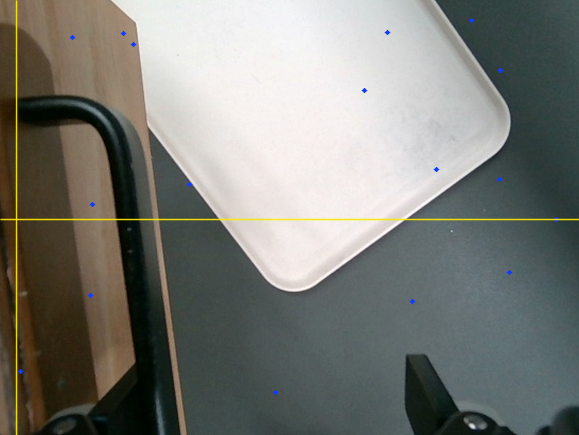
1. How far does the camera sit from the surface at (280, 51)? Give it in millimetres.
The distance from the camera to the surface at (280, 51) is 370 millimeters.
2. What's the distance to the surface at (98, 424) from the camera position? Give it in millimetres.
The distance from the camera to the surface at (98, 424) is 106 millimeters.
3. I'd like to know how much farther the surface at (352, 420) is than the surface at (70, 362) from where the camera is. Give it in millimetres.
The camera's distance to the surface at (352, 420) is greater than its distance to the surface at (70, 362) by 268 millimeters.
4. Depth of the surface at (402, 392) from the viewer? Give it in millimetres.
The distance between the lens and the surface at (402, 392) is 399 millimeters.
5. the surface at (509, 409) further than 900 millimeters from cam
Nope
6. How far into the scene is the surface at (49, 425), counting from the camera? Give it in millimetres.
The surface at (49, 425) has a depth from the camera of 99 millimeters.
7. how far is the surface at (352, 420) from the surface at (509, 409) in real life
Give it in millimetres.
The surface at (352, 420) lies at a distance from the surface at (509, 409) of about 157 millimeters.
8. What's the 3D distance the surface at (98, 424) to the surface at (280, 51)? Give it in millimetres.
Measured in 3D, the distance from the surface at (98, 424) to the surface at (280, 51) is 336 millimeters.
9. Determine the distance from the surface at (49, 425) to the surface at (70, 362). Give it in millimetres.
From the surface at (49, 425) to the surface at (70, 362) it is 43 millimeters.
